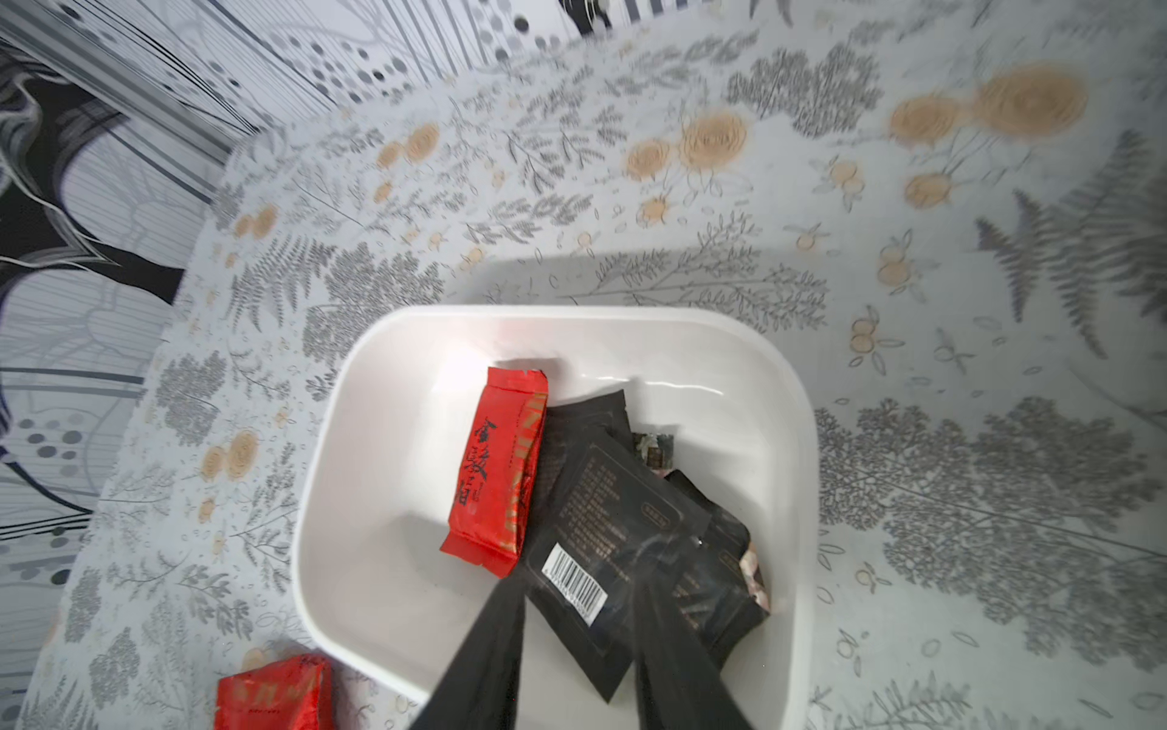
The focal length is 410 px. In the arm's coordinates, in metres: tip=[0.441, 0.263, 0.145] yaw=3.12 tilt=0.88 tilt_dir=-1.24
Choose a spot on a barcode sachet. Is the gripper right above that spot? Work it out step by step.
Barcode sachet: at (607, 505)
Going straight down, the gripper lands at: (667, 563)
Offset right in the picture ~ -0.028 m
Offset up in the picture ~ 0.023 m
Picture right, in the arm's axes = (cos(yaw), sin(yaw)) = (cos(3.12), sin(3.12)) = (-1.000, 0.022)
Picture up, in the arm's axes = (-sin(yaw), cos(yaw)) = (-0.022, -1.000)
Move = offset right * picture right + offset up * picture up = -0.028 * (-1.000, 0.022) + 0.023 * (-0.022, -1.000) = (0.027, -0.024) m
New position = tip + move = (0.441, 0.263) + (0.027, -0.024) = (0.468, 0.239) m
Distance to move = sqrt(0.027**2 + (-0.024)**2) = 0.036 m
Lined up (within 0.02 m)? 0.036 >= 0.02, so no
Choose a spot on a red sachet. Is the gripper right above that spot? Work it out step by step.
Red sachet: at (270, 693)
Going straight down, the gripper lands at: (667, 563)
Offset right in the picture ~ -0.253 m
Offset up in the picture ~ -0.080 m
Picture right, in the arm's axes = (cos(yaw), sin(yaw)) = (cos(3.12), sin(3.12)) = (-1.000, 0.022)
Picture up, in the arm's axes = (-sin(yaw), cos(yaw)) = (-0.022, -1.000)
Move = offset right * picture right + offset up * picture up = -0.253 * (-1.000, 0.022) + (-0.080) * (-0.022, -1.000) = (0.255, 0.074) m
New position = tip + move = (0.441, 0.263) + (0.255, 0.074) = (0.696, 0.337) m
Distance to move = sqrt(0.255**2 + 0.074**2) = 0.266 m
Lined up (within 0.02 m)? 0.266 >= 0.02, so no
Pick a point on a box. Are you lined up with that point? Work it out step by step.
Box: at (379, 601)
Going straight down, the gripper lands at: (667, 563)
Offset right in the picture ~ -0.159 m
Offset up in the picture ~ -0.024 m
Picture right, in the arm's axes = (cos(yaw), sin(yaw)) = (cos(3.12), sin(3.12)) = (-1.000, 0.022)
Picture up, in the arm's axes = (-sin(yaw), cos(yaw)) = (-0.022, -1.000)
Move = offset right * picture right + offset up * picture up = -0.159 * (-1.000, 0.022) + (-0.024) * (-0.022, -1.000) = (0.160, 0.021) m
New position = tip + move = (0.441, 0.263) + (0.160, 0.021) = (0.601, 0.284) m
Distance to move = sqrt(0.160**2 + 0.021**2) = 0.161 m
Lined up (within 0.02 m)? 0.161 >= 0.02, so no
